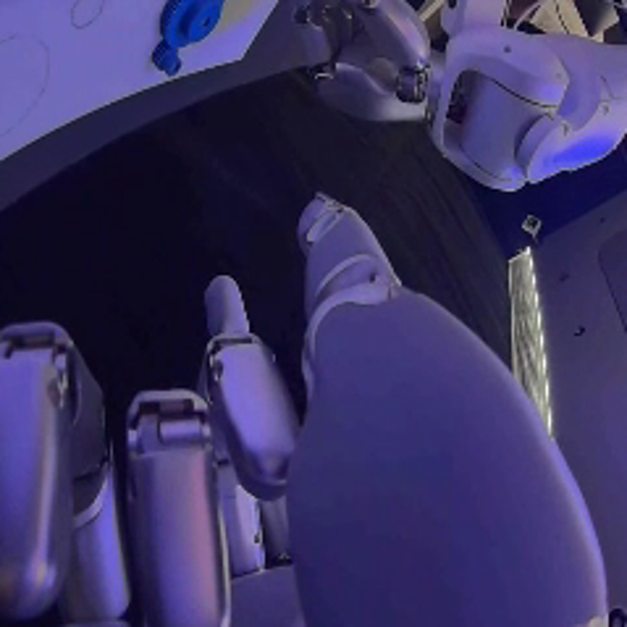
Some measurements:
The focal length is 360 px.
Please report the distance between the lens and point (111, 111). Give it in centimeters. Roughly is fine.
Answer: Around 30 cm.
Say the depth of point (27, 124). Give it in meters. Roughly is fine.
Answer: Close to 0.19 m.
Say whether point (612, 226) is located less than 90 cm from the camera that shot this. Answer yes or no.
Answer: no
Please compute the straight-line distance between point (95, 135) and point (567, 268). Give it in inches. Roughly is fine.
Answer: Somewhere around 106 in.
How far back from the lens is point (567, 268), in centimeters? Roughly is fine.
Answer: That's 210 cm.
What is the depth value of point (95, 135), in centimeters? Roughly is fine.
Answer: 30 cm.
